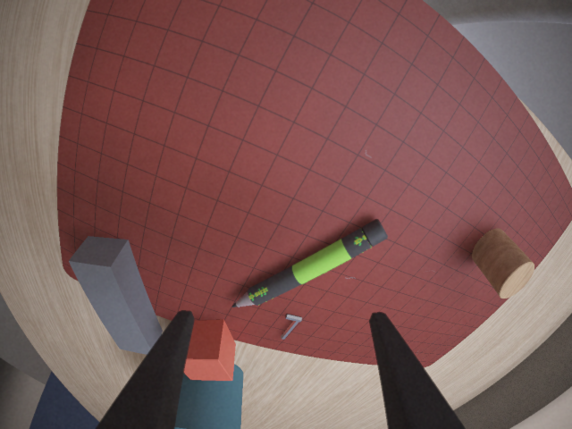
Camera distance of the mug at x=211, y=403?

Approximately 20.0 cm

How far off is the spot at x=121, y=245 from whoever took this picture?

Approximately 15.5 cm

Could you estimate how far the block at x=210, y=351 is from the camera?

Approximately 17.8 cm

